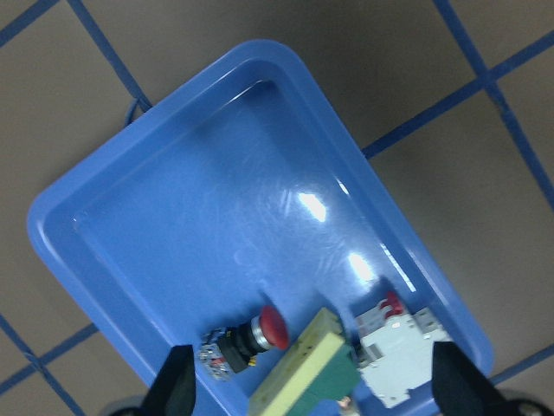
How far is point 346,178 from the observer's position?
0.322 metres

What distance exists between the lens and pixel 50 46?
0.324 m

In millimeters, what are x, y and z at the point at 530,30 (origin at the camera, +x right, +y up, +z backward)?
(192, 137, -306)

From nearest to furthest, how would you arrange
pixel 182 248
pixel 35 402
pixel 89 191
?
pixel 89 191, pixel 182 248, pixel 35 402

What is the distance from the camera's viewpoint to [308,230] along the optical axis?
0.340 m

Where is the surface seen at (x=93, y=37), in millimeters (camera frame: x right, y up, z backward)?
(-149, 138, -321)

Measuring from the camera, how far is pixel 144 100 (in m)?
0.329

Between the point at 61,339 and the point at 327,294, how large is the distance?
0.806 feet

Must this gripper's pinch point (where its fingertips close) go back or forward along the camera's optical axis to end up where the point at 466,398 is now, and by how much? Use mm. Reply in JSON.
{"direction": "back", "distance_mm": 42}

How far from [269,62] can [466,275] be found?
0.789ft

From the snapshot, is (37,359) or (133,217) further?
(37,359)

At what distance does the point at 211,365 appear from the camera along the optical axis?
0.340 metres

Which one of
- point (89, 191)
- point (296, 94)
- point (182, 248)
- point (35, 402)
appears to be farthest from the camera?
point (35, 402)

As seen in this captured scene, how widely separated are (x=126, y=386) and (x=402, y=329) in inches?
10.07

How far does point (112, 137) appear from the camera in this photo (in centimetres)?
31.0

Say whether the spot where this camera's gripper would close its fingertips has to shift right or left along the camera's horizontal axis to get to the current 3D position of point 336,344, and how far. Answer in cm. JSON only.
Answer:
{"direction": "right", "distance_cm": 3.2}

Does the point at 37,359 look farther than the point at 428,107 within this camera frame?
Yes

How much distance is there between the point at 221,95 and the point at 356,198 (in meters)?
0.135

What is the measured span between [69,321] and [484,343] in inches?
14.11

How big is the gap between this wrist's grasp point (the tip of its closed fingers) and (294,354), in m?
0.200

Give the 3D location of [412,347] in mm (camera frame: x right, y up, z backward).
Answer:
(107, -111, -323)

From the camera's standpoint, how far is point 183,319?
1.192 feet

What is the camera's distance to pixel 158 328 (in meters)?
0.365

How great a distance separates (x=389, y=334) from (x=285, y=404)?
0.334 feet

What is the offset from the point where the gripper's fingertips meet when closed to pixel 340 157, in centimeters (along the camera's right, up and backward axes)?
(3.4, 9.7, -14.3)

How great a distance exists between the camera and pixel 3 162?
13.51 inches

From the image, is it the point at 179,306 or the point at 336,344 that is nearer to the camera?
the point at 336,344
